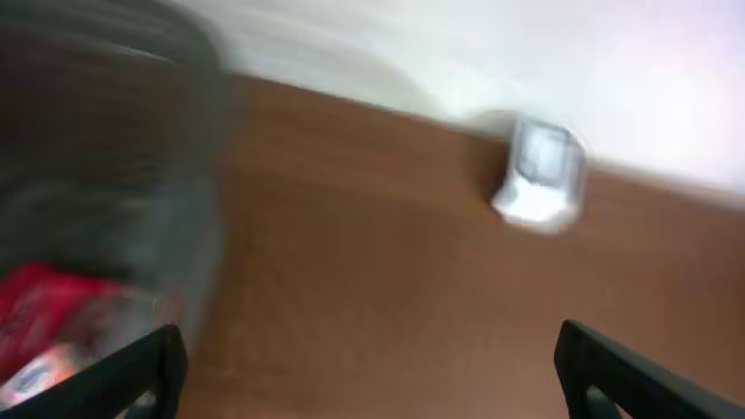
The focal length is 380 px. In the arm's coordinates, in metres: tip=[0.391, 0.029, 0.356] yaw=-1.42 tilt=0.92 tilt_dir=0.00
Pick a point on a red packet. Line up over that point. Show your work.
Red packet: at (52, 317)
Going straight down, the gripper lands at: (306, 379)
Gap right in the picture ≈ -0.245 m
Gap up in the picture ≈ 0.047 m
Picture right, in the arm's axes = (cos(yaw), sin(yaw)) = (cos(-1.42), sin(-1.42)) = (0.150, -0.989)
Picture up, in the arm's axes = (-sin(yaw), cos(yaw)) = (0.989, 0.150)
Move = gap right × picture right + gap up × picture up = -0.245 × (0.150, -0.989) + 0.047 × (0.989, 0.150) = (0.010, 0.249) m
Target = tip + move = (0.391, 0.029) + (0.010, 0.249) = (0.401, 0.278) m
Distance to move = √(0.010² + 0.249²) = 0.249 m
Lined up before moving (within 0.02 m)? 0.249 ≥ 0.02, so no
